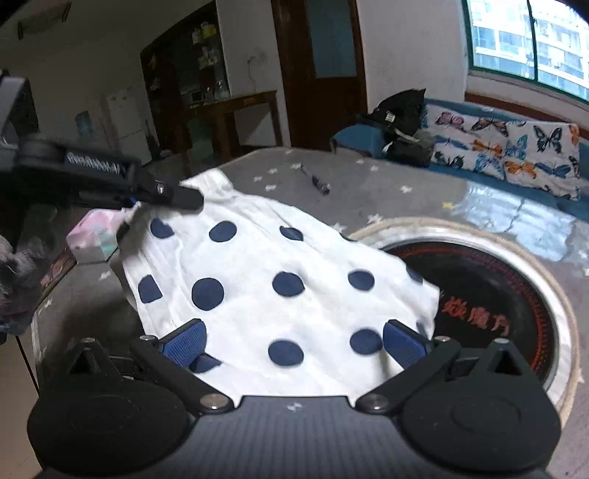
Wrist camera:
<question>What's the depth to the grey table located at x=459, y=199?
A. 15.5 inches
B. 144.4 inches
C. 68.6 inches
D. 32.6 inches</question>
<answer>A</answer>
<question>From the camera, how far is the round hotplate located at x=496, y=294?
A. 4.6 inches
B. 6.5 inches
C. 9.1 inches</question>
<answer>C</answer>
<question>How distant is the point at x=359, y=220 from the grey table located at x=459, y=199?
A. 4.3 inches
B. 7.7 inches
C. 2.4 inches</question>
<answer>B</answer>
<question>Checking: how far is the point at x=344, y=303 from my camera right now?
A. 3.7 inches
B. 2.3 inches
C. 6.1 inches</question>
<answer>C</answer>
